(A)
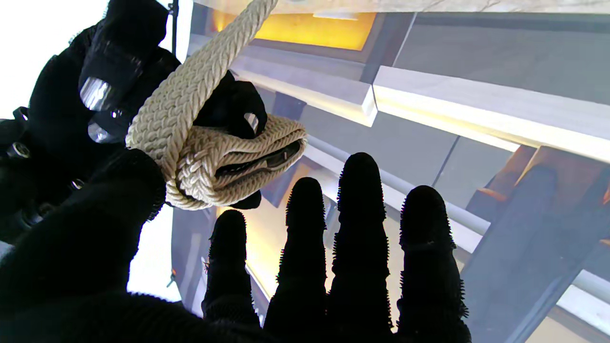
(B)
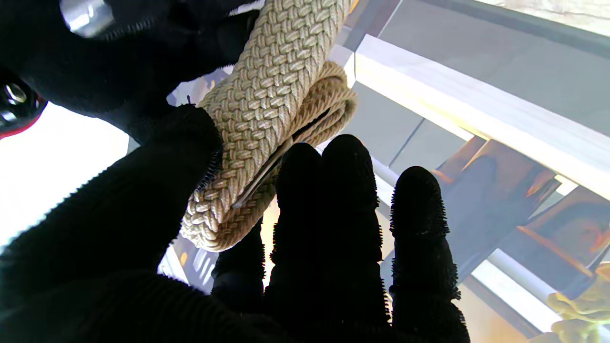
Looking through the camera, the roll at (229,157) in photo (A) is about 12.4 cm away.
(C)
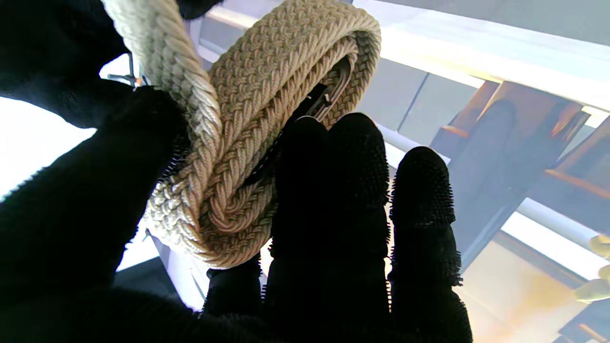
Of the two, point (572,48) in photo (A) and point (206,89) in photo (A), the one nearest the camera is point (206,89) in photo (A).
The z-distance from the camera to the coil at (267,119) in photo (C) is 9.7 cm.
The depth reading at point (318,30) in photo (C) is 9.2 cm.
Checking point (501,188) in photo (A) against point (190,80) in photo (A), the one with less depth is point (190,80) in photo (A).
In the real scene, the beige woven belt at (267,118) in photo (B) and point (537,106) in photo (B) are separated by 35.1 cm, point to point.
